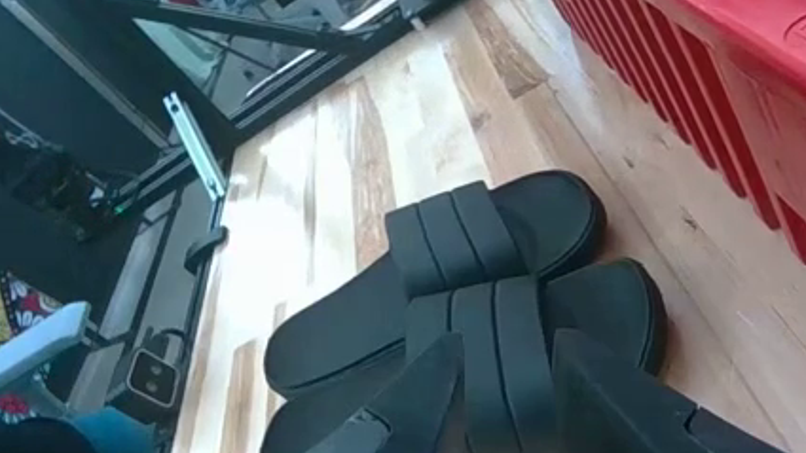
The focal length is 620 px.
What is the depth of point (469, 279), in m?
0.369
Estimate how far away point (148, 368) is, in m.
0.518
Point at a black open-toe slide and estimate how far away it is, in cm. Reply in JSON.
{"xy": [476, 235], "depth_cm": 38.1}
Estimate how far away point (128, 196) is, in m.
0.892
